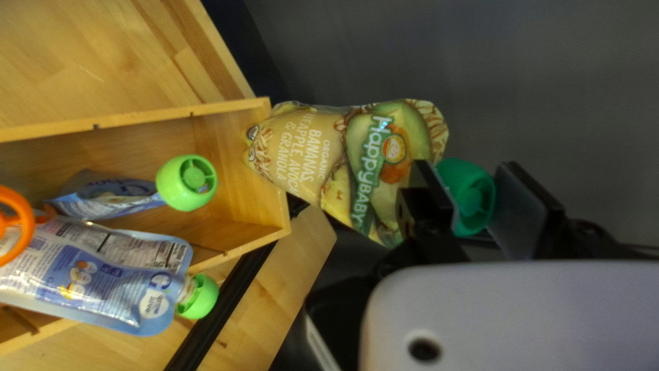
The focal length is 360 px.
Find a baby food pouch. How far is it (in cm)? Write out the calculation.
Location: (97, 274)
Endpoints: (81, 320), (104, 227)
Span in pixels = sqrt((104 - 81)**2 + (320 - 227)**2) = 96 px
Real span ~ 6.7 cm
Distance = focal length * real span / span in pixels = 360 * 6.7 / 96 = 25.1 cm
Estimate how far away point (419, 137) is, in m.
0.18
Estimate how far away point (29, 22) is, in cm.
26.5
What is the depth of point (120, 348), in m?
0.33
